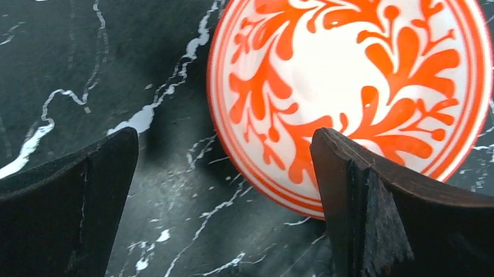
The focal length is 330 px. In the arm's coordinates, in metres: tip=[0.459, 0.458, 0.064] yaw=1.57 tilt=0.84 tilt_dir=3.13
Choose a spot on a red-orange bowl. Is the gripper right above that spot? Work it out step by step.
Red-orange bowl: at (352, 63)
Going straight down, the gripper lands at: (225, 132)
Gap right in the picture ≈ 0.064 m
Gap up in the picture ≈ 0.033 m
Picture right, in the arm's axes = (cos(yaw), sin(yaw)) = (cos(1.57), sin(1.57)) = (0.001, 1.000)
Picture up, in the arm's axes = (-sin(yaw), cos(yaw)) = (-1.000, 0.001)
Move = gap right * picture right + gap up * picture up = 0.064 * (0.001, 1.000) + 0.033 * (-1.000, 0.001) = (-0.033, 0.064) m
Goal = tip + move = (0.459, 0.458) + (-0.033, 0.064) = (0.426, 0.522) m
Length of the move = sqrt((-0.033)^2 + 0.064^2) = 0.072 m
Lined up (within 0.02 m)? 0.072 >= 0.02, so no
